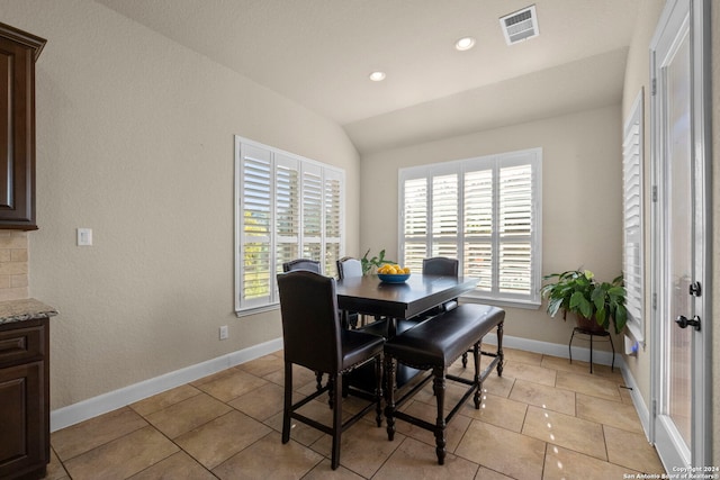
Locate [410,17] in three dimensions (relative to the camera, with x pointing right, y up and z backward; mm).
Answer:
(384, 1711, -2459)

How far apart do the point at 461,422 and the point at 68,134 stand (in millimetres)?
3388

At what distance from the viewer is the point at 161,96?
2.70 m

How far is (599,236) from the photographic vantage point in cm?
335

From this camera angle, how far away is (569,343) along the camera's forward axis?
335 cm

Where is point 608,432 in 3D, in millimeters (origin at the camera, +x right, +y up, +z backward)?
(1646, -1277, -2125)

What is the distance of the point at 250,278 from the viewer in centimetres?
339

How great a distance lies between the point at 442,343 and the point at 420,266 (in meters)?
2.62

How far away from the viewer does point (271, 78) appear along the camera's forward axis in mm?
3381

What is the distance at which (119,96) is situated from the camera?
96.5 inches

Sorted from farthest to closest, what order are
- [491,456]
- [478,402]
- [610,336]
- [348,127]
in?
1. [348,127]
2. [610,336]
3. [478,402]
4. [491,456]

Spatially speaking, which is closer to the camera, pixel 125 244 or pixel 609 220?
pixel 125 244

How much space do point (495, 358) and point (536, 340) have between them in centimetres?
108

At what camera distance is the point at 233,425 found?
87.0 inches

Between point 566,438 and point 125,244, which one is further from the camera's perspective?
point 125,244

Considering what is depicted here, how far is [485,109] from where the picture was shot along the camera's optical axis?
3.72 meters

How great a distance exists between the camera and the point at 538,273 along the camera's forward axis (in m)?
3.65

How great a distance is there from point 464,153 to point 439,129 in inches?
17.7

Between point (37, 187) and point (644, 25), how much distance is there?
4.21 metres

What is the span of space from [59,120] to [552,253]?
14.9ft

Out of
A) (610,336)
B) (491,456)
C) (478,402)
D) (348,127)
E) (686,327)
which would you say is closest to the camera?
(686,327)

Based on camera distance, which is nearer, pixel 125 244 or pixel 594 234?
pixel 125 244

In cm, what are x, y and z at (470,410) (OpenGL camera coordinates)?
(83, -128, -240)
